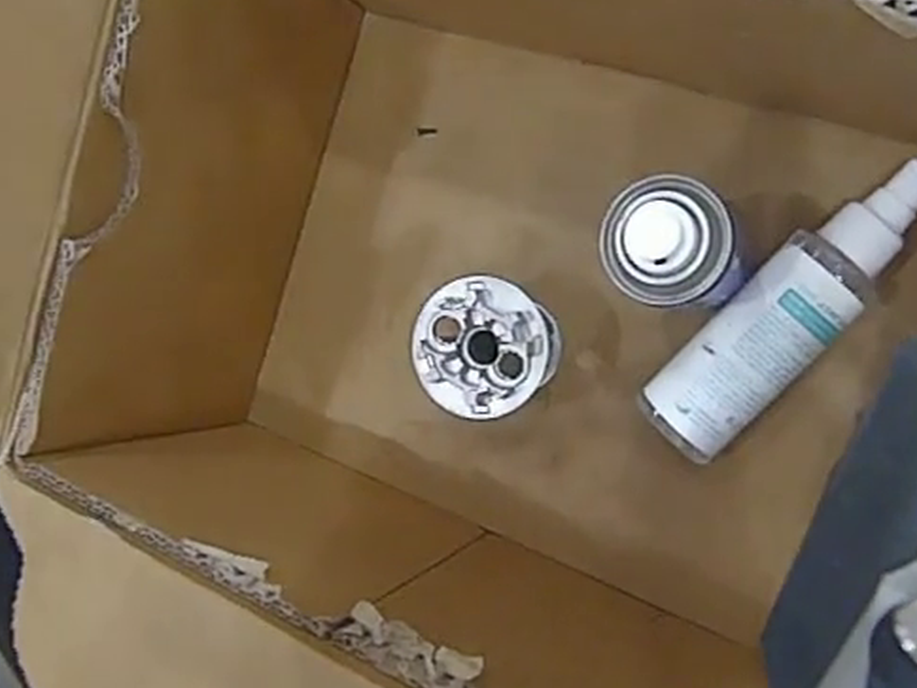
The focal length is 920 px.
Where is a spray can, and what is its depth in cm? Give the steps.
Location: (664, 239)
Opposite edges: (600, 241), (738, 241)
Apparent size = 738 - 600 = 138 px
Physical size ≈ 5.0 cm
Distance = focal length · physical size / apparent size = 920 · 5.0 / 138 = 33.3 cm
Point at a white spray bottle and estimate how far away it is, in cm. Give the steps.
Location: (774, 333)
Opposite edges: (760, 267), (835, 342)
Apparent size = √((835 - 760)² + (342 - 267)²) = 106 px
Physical size ≈ 3.9 cm
Distance = focal length · physical size / apparent size = 920 · 3.9 / 106 = 33.8 cm
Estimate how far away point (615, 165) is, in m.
0.409
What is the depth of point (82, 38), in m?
0.331
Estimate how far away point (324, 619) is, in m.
0.303
